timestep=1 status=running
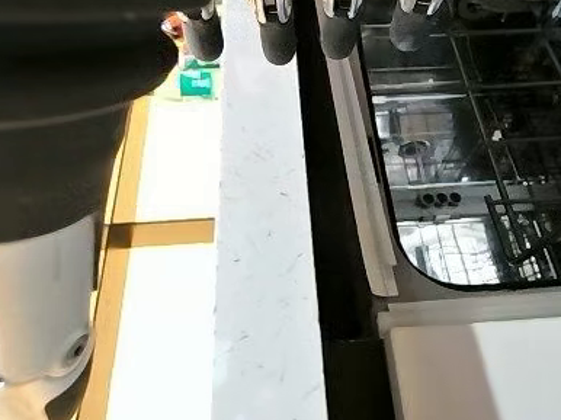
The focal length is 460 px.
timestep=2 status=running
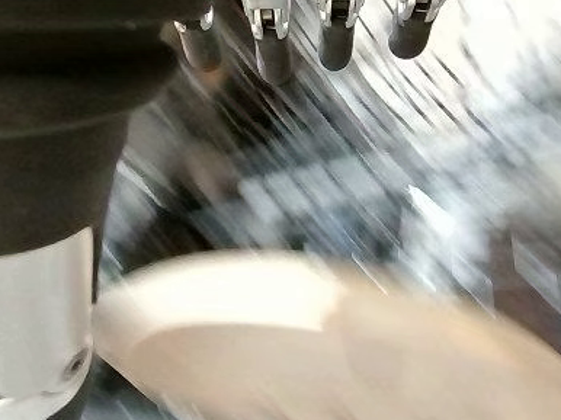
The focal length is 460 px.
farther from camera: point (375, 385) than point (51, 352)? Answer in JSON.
{"value": true}
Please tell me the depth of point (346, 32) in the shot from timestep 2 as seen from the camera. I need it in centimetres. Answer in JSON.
{"value_cm": 16.2}
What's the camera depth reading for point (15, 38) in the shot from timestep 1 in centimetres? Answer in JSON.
{"value_cm": 4.9}
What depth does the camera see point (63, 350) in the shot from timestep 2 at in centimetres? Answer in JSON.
{"value_cm": 8.9}
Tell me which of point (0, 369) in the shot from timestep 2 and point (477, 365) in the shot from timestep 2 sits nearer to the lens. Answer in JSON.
{"value": "point (0, 369) in the shot from timestep 2"}
